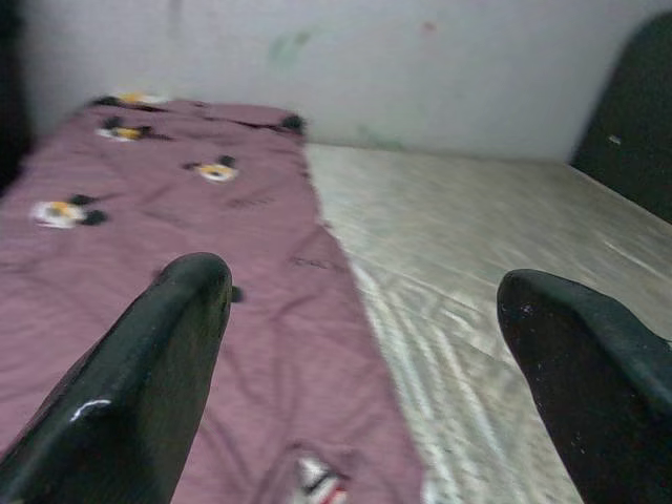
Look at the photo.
> Which of these is closer to the viewer: the surface at 47,171 or the surface at 578,453?
surface at 578,453
> I'd like to know the distance between the surface at 412,456 and the surface at 622,251. I need it in millimetres. Just the number.
941
> Compute the depth of the surface at 622,251 in camera coordinates. I need it in millimetres. Just the number.
1111
> Estimate the true distance between the surface at 204,289 and the surface at 53,402. I need it in millimetres. Just the number.
33
> Which one is closer to the lens, the surface at 412,456 or the surface at 53,402, in this image?
surface at 53,402
